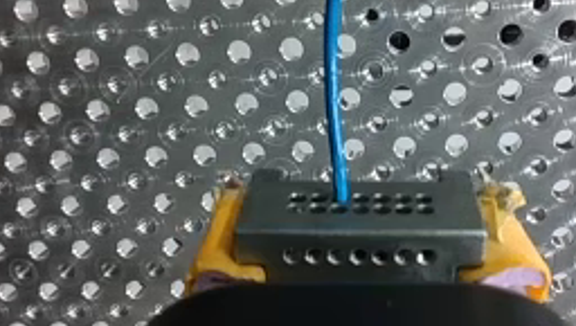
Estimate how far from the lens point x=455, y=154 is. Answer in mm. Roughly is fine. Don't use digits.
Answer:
Two hundred fifty-six millimetres.
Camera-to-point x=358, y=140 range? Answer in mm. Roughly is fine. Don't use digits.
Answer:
Two hundred sixty-two millimetres.
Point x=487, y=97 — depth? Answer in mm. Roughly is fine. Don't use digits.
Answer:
Two hundred forty-seven millimetres.
